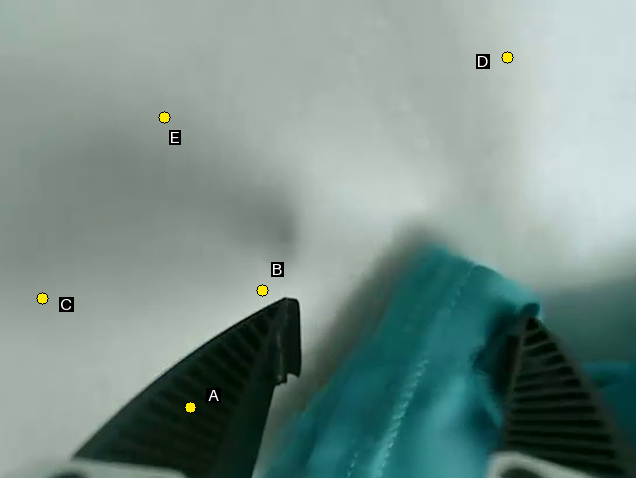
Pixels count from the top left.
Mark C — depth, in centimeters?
Looks like 13.7 cm.

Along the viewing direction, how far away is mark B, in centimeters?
Roughly 13.7 cm.

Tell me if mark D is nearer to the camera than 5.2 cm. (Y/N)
N

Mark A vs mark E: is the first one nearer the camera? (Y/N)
Y

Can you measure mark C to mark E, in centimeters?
roughly 5.7 cm

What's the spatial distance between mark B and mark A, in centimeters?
Just about 4.6 cm.

